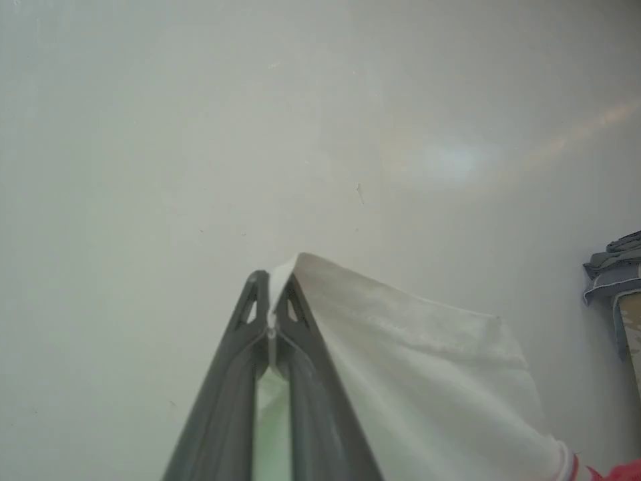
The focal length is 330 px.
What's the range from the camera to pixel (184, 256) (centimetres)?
Estimated at 53.8 cm.
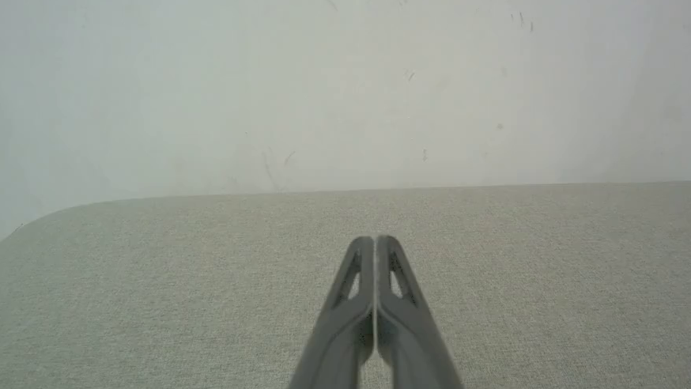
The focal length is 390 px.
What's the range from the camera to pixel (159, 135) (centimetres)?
Estimated at 63.1 cm.
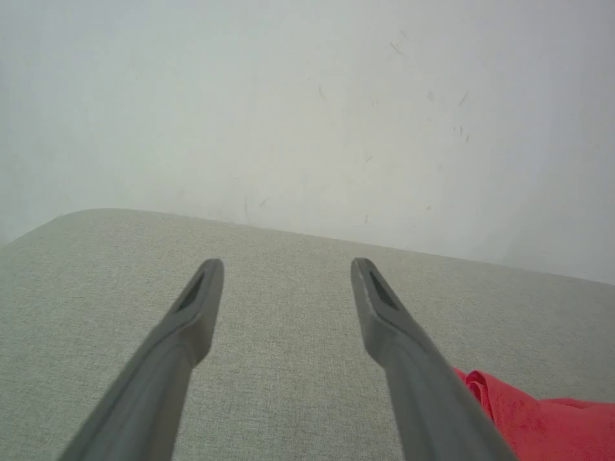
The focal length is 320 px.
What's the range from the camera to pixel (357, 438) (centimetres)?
Estimated at 23.1 cm.
